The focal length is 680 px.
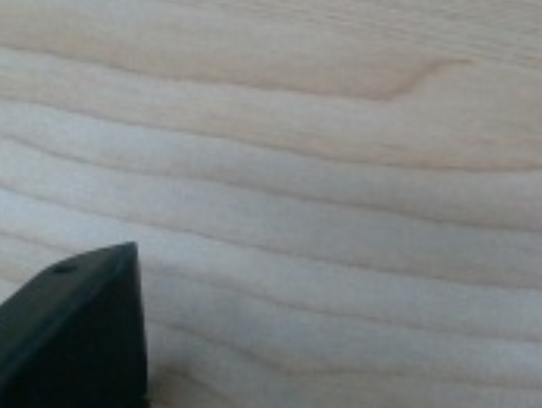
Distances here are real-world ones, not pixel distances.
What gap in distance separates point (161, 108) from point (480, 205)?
6.1 centimetres

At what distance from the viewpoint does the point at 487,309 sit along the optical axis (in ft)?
0.34

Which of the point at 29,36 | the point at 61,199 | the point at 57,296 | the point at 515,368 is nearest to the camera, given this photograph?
the point at 57,296

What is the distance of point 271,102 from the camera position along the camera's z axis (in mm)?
128

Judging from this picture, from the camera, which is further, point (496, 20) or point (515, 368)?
point (496, 20)

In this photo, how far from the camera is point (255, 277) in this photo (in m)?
0.11

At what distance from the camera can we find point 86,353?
75 millimetres

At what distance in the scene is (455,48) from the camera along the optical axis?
5.14 inches

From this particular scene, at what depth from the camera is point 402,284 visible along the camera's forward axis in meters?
0.11

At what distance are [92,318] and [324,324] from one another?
0.04m

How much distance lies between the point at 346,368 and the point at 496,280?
28 millimetres

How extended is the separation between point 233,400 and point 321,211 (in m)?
0.03

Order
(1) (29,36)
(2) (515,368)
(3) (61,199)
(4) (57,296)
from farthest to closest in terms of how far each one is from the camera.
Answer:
(1) (29,36), (3) (61,199), (2) (515,368), (4) (57,296)

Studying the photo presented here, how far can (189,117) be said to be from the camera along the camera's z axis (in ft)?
0.42

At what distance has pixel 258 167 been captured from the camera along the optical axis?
121mm

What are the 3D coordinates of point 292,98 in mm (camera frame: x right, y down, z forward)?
(4, -19, 128)

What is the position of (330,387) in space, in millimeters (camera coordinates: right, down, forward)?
(9, 27, 99)

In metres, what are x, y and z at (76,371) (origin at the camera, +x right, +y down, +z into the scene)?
(-0.020, 0.018, 0.073)

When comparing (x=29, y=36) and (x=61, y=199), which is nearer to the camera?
(x=61, y=199)

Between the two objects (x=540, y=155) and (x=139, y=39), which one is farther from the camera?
(x=139, y=39)

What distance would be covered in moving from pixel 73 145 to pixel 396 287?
0.06 meters

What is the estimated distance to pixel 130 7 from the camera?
145 millimetres
